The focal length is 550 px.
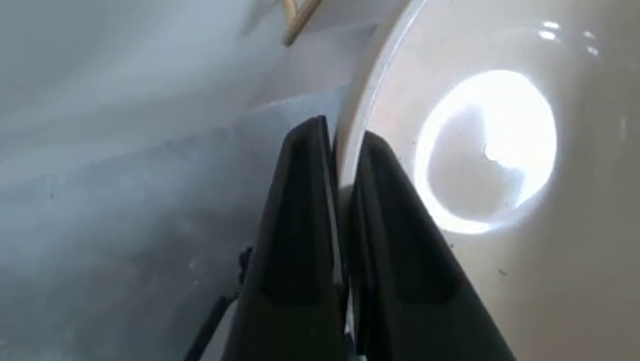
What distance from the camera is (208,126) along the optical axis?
77.9cm

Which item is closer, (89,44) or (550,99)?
(550,99)

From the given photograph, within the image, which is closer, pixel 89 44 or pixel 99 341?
pixel 89 44

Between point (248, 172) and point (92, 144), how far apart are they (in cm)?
35.7

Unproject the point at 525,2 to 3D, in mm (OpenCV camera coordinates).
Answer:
(55, -48, 147)

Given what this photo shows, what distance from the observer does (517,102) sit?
169 millimetres

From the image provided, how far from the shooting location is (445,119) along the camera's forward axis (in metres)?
0.16

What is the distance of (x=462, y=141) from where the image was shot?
0.549 ft

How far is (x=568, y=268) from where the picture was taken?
0.573 ft

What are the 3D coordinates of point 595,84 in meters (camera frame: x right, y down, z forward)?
(0.083, -0.029, 0.168)

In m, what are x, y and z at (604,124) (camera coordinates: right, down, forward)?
(0.087, -0.017, 0.172)

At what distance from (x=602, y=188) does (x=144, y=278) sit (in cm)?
82.0

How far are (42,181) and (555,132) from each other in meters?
0.83

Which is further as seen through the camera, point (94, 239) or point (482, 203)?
point (94, 239)

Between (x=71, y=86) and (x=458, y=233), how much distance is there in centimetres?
33.5

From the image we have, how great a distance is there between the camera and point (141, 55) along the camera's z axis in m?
0.39

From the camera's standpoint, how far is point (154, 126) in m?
0.65

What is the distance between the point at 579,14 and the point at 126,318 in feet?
2.82

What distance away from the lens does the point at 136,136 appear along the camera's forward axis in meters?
0.67

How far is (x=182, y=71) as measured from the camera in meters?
0.46

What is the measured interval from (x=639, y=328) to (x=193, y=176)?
2.696ft

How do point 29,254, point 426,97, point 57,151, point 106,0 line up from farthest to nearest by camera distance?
point 29,254
point 57,151
point 106,0
point 426,97

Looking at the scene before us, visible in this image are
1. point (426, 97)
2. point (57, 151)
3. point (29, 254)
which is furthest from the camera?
point (29, 254)
